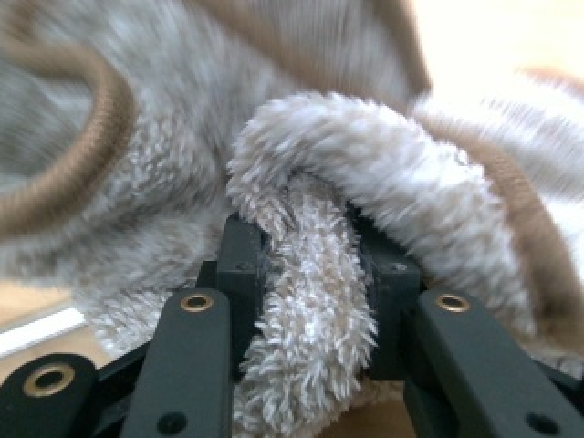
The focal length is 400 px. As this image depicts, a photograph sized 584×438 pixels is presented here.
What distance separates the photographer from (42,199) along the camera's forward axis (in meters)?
0.087

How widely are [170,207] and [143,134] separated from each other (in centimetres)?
2.0

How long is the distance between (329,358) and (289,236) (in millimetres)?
29

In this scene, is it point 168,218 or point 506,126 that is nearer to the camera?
point 168,218

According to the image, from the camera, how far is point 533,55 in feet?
0.820

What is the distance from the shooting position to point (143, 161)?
93 millimetres

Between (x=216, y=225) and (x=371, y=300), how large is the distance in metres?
0.048

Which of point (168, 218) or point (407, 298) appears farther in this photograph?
point (168, 218)

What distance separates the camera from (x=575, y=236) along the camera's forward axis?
0.152m

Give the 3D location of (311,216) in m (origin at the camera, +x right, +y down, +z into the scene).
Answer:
(0.004, -0.001, 0.091)

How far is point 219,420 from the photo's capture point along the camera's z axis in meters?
0.048

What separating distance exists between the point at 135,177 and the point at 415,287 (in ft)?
0.219

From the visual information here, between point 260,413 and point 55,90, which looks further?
point 55,90

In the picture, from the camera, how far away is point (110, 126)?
91mm

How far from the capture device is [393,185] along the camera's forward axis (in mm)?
89

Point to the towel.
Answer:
(358, 154)

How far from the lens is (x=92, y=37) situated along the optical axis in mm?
99

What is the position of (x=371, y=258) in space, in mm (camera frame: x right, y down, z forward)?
(16, 8, 84)
